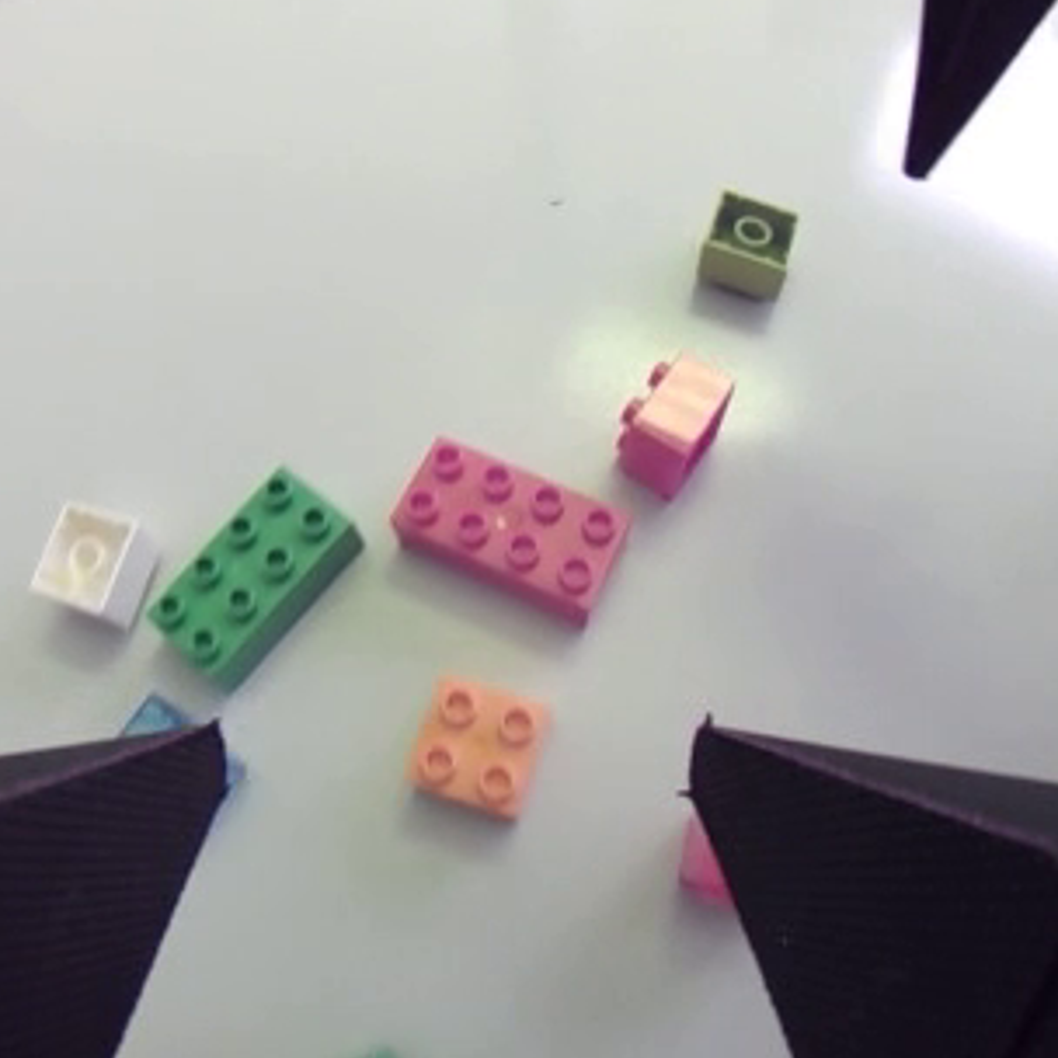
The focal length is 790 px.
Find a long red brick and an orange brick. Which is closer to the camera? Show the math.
Long red brick: at (513, 527), depth ≈ 22.3 cm
Orange brick: at (485, 746), depth ≈ 20.1 cm
Depths: 20.1 < 22.3
Closer to the camera: orange brick
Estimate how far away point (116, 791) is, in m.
0.083
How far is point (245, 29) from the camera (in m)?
0.370
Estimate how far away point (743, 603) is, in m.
0.226
